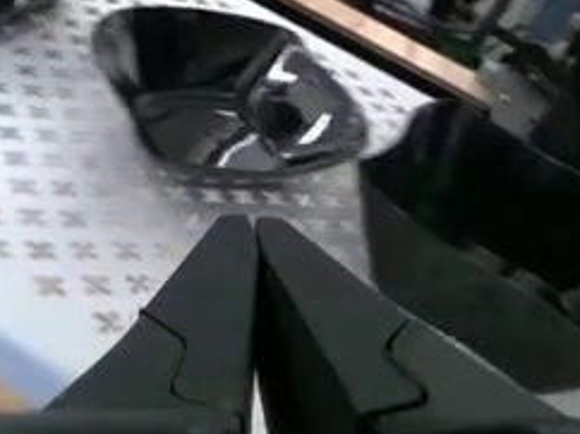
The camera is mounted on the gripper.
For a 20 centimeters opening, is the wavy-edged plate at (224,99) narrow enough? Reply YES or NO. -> YES
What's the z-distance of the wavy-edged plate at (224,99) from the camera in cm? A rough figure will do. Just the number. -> 25
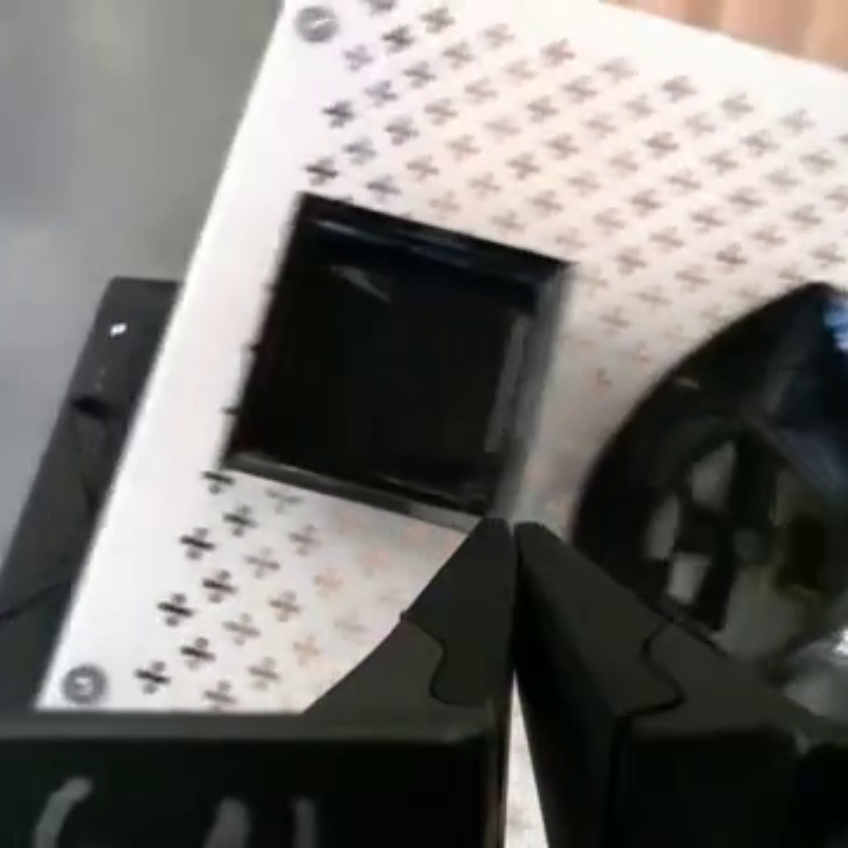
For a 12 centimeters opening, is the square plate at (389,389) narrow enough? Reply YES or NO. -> YES
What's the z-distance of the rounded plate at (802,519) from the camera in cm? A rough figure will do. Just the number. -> 16
